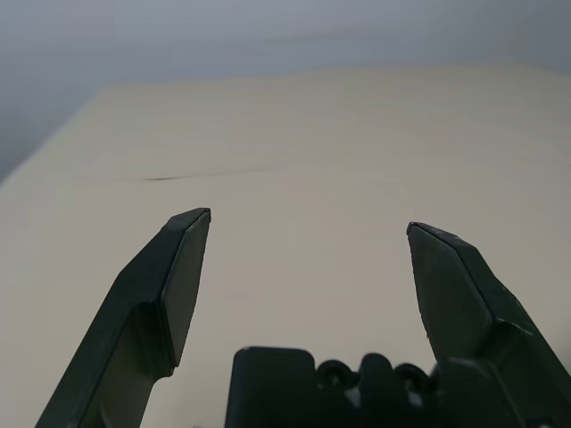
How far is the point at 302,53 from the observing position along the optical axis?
81.4cm

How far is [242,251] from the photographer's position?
0.32 m

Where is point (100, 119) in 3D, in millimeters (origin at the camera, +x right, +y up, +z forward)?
(-368, 193, 703)

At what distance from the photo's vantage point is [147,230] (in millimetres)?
357

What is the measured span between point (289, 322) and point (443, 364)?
19.0 centimetres

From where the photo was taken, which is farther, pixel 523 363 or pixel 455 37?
pixel 455 37

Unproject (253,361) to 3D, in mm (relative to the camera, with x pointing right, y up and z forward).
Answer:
(-5, -26, 62)

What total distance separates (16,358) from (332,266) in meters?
0.23

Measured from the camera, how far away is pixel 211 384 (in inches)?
8.33

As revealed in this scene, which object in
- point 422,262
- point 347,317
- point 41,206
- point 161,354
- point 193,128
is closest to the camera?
point 161,354

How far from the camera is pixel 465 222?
1.067 feet

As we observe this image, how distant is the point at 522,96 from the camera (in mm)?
605

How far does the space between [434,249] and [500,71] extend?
0.82m

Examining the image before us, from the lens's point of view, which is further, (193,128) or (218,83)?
(218,83)

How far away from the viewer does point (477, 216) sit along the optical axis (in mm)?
333

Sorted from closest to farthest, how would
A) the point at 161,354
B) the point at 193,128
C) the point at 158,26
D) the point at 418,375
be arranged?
the point at 418,375, the point at 161,354, the point at 193,128, the point at 158,26

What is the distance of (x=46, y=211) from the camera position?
40.9 centimetres

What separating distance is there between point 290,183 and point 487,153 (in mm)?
252

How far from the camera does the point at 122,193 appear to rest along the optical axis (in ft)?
1.41

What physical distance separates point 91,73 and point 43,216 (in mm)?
598

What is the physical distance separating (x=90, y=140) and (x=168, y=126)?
0.435 feet

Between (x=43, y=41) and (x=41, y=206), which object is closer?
(x=41, y=206)

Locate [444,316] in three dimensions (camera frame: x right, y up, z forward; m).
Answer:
(0.043, -0.027, 0.095)
